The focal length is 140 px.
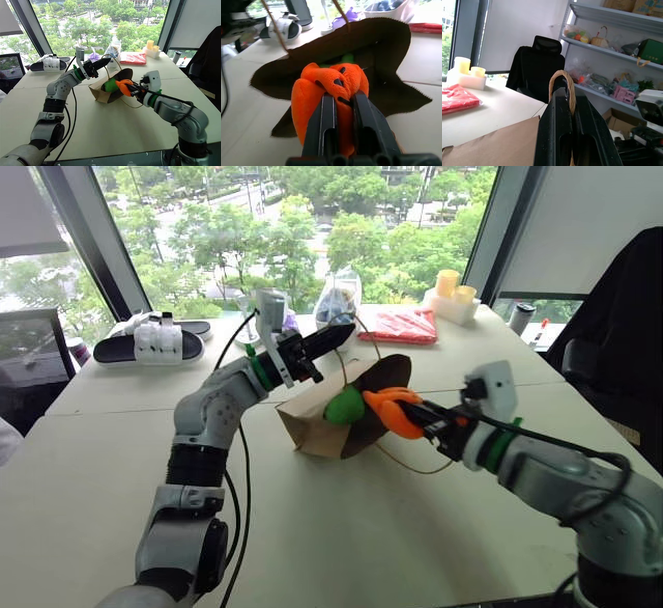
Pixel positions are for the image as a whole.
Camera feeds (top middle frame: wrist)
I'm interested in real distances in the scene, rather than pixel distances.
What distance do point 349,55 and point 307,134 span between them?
13.7cm

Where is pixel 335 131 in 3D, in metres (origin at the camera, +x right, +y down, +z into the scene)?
(0.003, 0.022, 0.062)

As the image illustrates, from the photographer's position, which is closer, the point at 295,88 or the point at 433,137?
the point at 295,88

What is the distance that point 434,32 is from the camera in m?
0.37

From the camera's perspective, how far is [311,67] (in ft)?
0.42

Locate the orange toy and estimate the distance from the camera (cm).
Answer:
[327,86], 9.0 cm

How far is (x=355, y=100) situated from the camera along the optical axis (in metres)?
0.08

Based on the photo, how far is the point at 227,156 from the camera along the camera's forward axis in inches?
11.01

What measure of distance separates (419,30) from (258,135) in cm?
50.5

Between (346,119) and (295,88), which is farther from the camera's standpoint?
(295,88)

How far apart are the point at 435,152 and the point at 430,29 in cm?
33.3

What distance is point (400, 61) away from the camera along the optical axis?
6.85 inches

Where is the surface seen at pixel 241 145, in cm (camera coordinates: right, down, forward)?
(-18.9, 13.3, 28.9)

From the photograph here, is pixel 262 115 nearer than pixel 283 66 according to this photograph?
No

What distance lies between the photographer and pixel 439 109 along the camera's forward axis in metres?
0.22

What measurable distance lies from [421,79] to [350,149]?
270mm

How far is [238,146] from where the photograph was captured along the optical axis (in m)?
0.29

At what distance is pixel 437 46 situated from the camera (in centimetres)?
33.6
